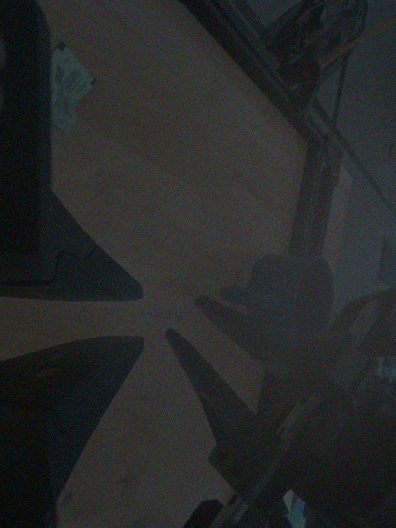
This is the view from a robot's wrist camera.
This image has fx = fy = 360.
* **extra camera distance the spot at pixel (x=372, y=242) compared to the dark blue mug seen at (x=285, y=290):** 3.000 m
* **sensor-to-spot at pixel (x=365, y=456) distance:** 0.160 m
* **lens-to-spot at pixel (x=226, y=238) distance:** 0.423 m
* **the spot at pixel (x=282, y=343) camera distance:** 0.182 m
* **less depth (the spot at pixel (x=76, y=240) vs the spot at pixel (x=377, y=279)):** the spot at pixel (x=76, y=240)
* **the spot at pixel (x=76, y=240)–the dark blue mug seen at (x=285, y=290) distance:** 0.341 m
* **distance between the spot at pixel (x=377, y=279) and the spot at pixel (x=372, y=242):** 0.462 m
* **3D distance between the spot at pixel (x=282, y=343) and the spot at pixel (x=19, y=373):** 0.137 m
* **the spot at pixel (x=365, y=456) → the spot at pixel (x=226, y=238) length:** 0.292 m
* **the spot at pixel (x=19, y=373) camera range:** 0.074 m
